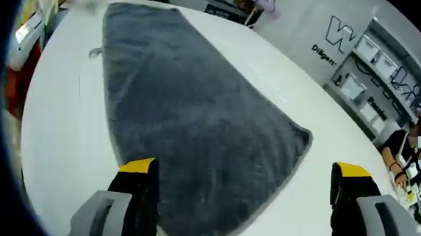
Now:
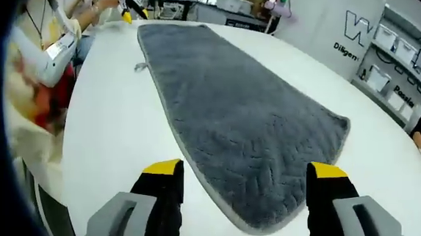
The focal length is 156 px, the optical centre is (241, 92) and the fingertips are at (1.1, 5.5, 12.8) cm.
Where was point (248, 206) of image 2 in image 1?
[176, 225]
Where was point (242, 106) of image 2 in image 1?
[190, 107]
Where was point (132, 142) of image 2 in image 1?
[71, 141]
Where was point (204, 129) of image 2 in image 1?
[138, 133]
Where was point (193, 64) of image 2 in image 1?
[149, 53]
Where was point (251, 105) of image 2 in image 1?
[201, 107]
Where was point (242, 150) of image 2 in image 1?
[178, 161]
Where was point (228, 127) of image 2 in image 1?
[167, 132]
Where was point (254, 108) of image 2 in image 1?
[203, 111]
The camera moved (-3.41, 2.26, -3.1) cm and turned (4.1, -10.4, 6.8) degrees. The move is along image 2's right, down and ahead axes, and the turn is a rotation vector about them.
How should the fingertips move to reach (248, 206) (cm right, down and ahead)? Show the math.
Match in image 1: (176, 225)
Lens distortion: too large to triangulate
Depth ≈ 12.4 cm
Right of the camera ≈ 0.6 cm
Down from the camera ≈ 11.4 cm
Offset = (right, down, depth) − fingertips = (0.6, 11.4, 12.4) − (1.1, 5.5, 12.8) = (-0.5, 5.9, -0.4) cm
If I closed now, would that point be between the fingertips? no
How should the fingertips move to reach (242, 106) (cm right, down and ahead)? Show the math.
Match in image 1: (190, 107)
Lens distortion: too large to triangulate
Depth ≈ 26.0 cm
Right of the camera = (x − centre x) × depth ÷ focal length = (242 − 241) × 26.0 ÷ 156 = 0.2 cm
Down from the camera = (y − centre y) × depth ÷ focal length = (106 − 92) × 26.0 ÷ 156 = 2.3 cm
Offset = (right, down, depth) − fingertips = (0.2, 2.3, 26.0) − (1.1, 5.5, 12.8) = (-0.9, -3.2, 13.2) cm
If I closed now, would that point be between the fingertips? no
